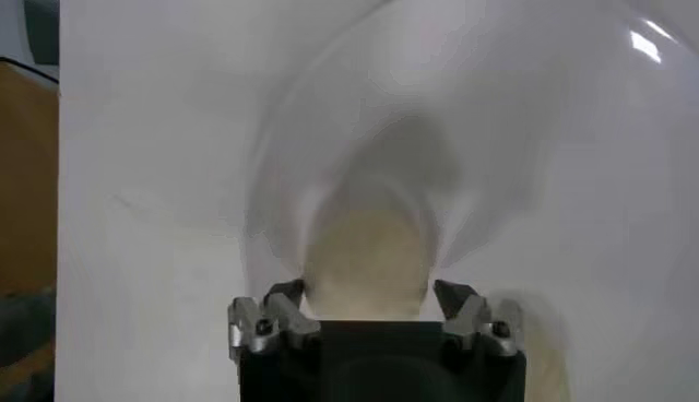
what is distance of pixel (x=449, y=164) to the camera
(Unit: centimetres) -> That's 23.5 cm.
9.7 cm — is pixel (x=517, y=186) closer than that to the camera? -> no
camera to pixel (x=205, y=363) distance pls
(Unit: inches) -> It's roughly 10.1 in from the lens.
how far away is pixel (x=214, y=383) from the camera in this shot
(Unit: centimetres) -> Somewhere near 25.8 cm.
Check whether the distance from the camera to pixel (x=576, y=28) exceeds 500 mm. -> no
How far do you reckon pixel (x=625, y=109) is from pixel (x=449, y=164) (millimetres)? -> It comes to 116 mm.
